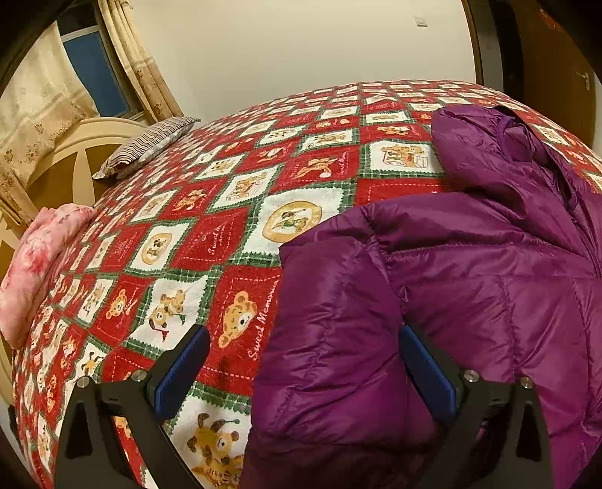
(1) Camera-to-point at (x=269, y=158) range?
A: 316 millimeters
B: 453 millimeters
Solution: A
(2) Distance of the point at (x=186, y=411) from camera < 170 millimeters?
A: Yes
B: No
Solution: A
(3) If you stretched a string from the point at (x=377, y=131) straight to the point at (x=186, y=411), how long would it be?
A: 372 millimeters
B: 211 millimeters
C: 68 millimeters
D: 119 millimeters
Solution: A
(4) The point at (x=377, y=131) — depth?
A: 282 millimeters
B: 1250 millimeters
C: 593 millimeters
Solution: A
